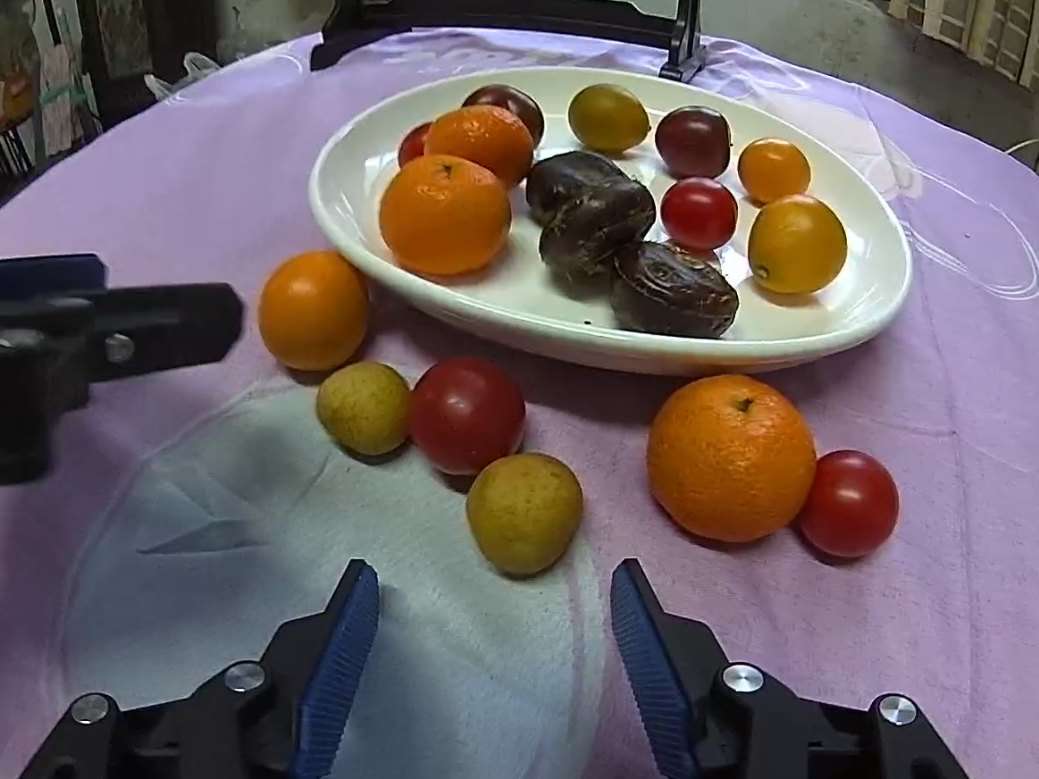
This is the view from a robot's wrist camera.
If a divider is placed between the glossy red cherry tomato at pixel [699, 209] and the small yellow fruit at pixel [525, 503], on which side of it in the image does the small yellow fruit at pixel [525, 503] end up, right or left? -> left
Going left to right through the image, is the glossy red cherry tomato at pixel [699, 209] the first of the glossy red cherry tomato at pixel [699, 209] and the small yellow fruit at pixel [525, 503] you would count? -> no
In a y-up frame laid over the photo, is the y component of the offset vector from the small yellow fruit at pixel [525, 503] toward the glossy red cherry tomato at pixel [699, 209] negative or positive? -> positive
